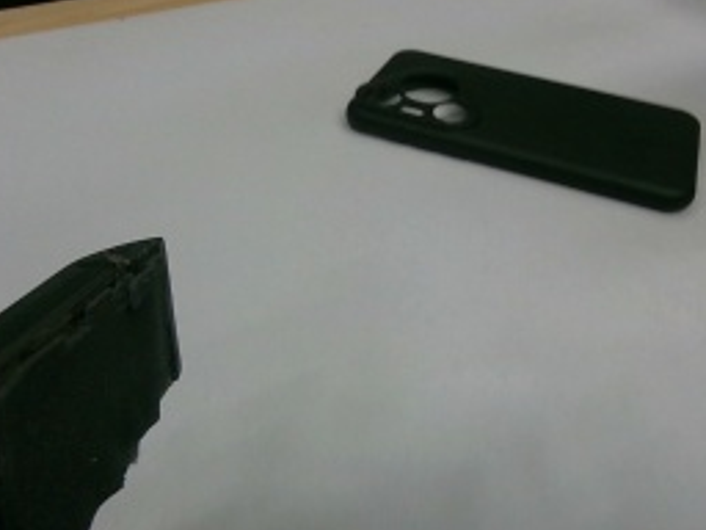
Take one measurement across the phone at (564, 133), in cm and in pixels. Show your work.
True span ≈ 16.2 cm
Opposite edges: (365, 84), (697, 167)
Span in the image = sqrt((697 - 365)^2 + (167 - 84)^2) = 342 px
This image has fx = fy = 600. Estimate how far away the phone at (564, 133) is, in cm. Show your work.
Depth = focal length * true span / span in the image = 600 * 16.2 / 342 = 28.4 cm
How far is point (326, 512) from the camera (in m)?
0.162
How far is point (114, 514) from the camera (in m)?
0.159
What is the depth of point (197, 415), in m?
0.181
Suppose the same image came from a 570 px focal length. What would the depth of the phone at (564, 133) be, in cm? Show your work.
Depth = focal length * true span / span in the image = 570 * 16.2 / 342 = 27.0 cm
